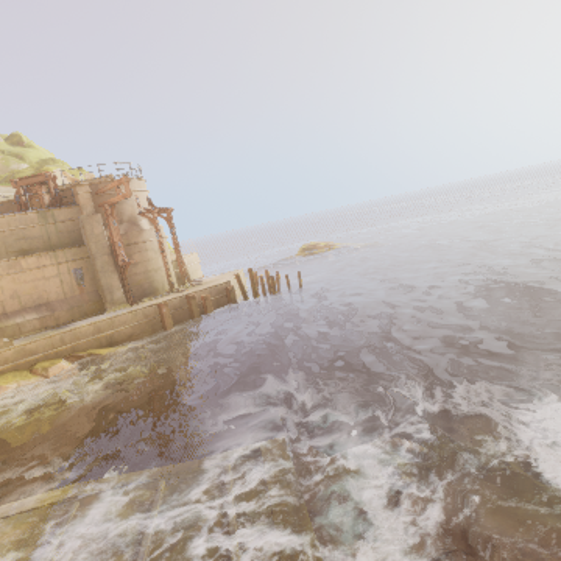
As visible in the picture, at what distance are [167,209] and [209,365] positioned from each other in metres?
12.6

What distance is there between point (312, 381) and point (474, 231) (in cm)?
3799

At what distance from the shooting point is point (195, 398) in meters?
17.3

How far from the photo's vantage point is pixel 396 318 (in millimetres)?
21886

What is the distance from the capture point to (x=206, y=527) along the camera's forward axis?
8.43 metres

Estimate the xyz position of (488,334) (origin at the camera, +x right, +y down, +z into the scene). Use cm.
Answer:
(722, 184, 1691)

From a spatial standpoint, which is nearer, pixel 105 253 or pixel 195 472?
pixel 195 472

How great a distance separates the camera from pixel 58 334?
23531 mm

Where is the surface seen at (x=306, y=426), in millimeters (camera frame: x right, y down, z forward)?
(711, 3766, 13212)

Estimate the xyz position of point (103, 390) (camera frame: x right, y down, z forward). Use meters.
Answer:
(-6.74, 4.18, 20.01)

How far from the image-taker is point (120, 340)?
2542cm

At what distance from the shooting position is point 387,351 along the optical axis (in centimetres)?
1770

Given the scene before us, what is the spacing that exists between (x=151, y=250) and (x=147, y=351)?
21.4ft

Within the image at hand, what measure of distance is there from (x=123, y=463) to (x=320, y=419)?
17.3 ft

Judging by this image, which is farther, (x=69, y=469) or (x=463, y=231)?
(x=463, y=231)

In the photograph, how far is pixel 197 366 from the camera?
71.1ft

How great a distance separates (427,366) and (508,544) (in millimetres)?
8822

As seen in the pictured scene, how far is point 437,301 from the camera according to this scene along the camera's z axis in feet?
76.4

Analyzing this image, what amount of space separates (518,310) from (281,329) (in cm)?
1111

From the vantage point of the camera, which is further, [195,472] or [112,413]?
[112,413]

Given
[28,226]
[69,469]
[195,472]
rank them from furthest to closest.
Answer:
[28,226] > [69,469] > [195,472]

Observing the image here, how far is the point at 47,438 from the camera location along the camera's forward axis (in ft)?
52.3

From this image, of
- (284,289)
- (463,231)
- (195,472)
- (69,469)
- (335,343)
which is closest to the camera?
(195,472)
